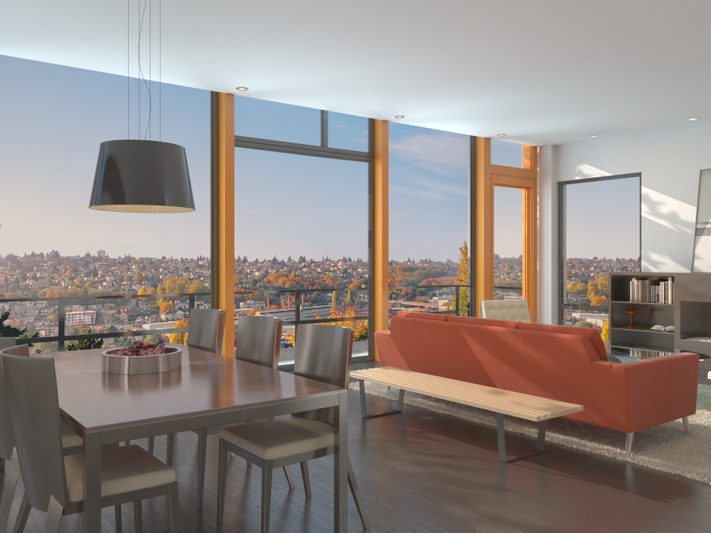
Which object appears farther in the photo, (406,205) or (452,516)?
(406,205)

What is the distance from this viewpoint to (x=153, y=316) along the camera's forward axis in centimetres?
672

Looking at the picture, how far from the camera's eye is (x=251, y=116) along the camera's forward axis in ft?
24.3

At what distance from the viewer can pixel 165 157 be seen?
11.2 feet

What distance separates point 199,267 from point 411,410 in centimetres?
289

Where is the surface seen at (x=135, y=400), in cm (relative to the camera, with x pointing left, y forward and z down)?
(95, 277, 58)

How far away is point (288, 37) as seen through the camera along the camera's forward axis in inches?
206

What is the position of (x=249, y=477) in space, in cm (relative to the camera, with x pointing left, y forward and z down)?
(64, 389, 128)

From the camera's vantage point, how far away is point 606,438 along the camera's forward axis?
4604 mm

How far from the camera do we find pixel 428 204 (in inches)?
358

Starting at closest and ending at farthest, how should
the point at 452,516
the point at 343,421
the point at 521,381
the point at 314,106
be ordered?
the point at 343,421 < the point at 452,516 < the point at 521,381 < the point at 314,106

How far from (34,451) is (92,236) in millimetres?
4359

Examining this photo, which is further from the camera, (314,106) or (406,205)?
(406,205)

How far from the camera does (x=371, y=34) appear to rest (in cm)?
517

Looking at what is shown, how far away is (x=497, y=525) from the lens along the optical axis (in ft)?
10.5

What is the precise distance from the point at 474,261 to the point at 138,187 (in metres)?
6.95

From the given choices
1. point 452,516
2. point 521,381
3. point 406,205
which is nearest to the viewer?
point 452,516

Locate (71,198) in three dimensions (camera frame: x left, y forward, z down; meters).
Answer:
(2.76, 6.23, -0.66)

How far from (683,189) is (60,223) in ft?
25.1

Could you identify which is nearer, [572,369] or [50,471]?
[50,471]

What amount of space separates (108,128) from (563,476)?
524cm

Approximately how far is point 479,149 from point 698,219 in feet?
10.1

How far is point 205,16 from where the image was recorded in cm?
480
